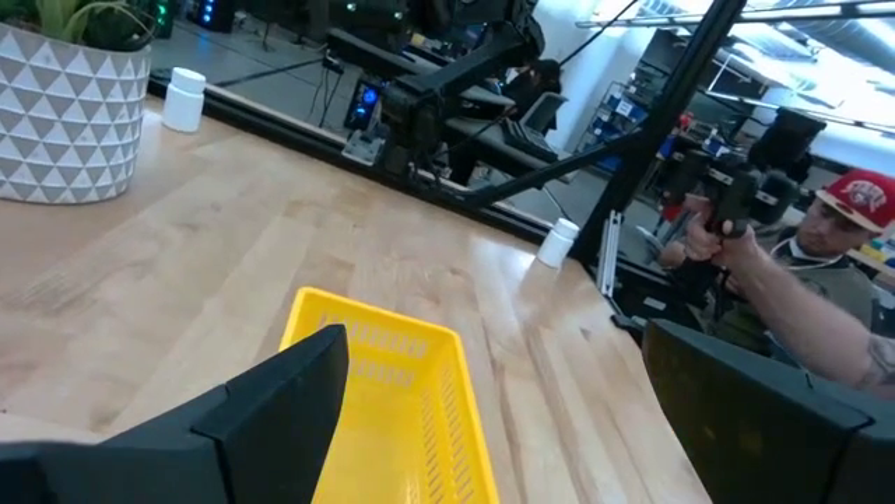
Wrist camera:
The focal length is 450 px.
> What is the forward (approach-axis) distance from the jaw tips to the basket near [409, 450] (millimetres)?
131 mm
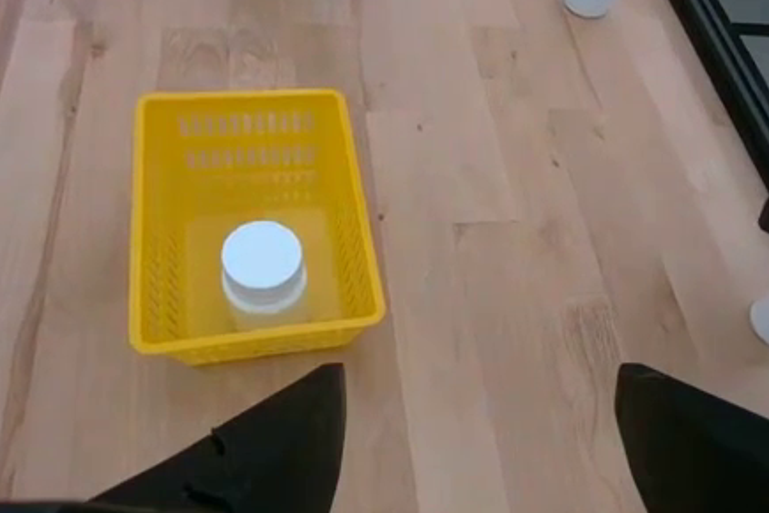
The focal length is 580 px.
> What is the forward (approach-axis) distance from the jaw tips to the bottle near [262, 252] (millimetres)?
150 mm
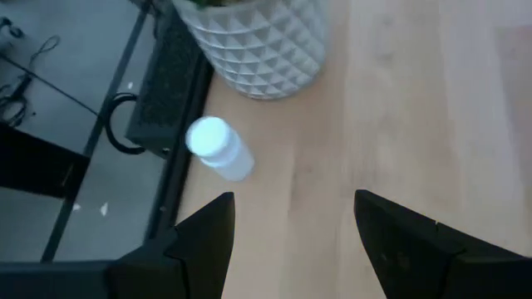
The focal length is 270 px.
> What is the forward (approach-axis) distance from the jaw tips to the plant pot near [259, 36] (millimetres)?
136 mm
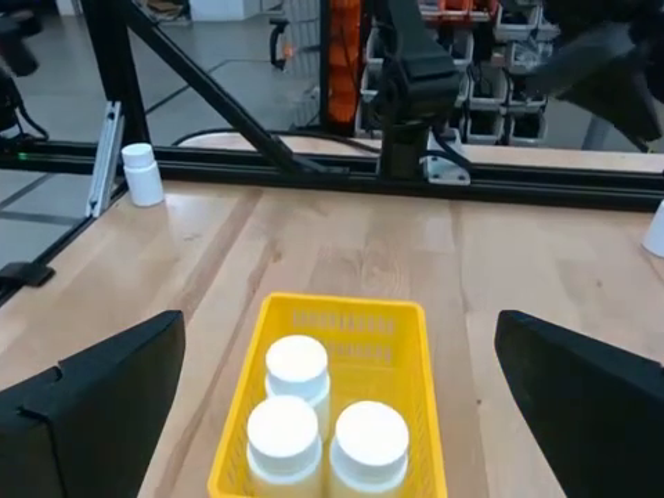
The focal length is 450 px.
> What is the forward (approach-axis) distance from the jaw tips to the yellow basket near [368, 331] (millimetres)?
189 mm
